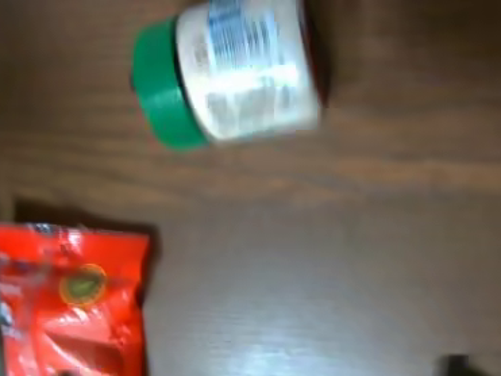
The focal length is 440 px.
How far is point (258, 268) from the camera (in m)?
0.266
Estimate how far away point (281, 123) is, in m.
0.203
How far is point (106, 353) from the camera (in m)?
0.271
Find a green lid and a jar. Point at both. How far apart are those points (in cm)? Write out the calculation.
Green lid: at (158, 85), depth ≈ 19.9 cm
Jar: at (227, 83), depth ≈ 19.1 cm
Gap in the image plane ≈ 3.2 cm
Depth gap = 19.9 - 19.1 = 0.8 cm
Total distance = √(gap in the image plane² + depth gap²) = √(3.2² + 0.8²) = 3.3 cm
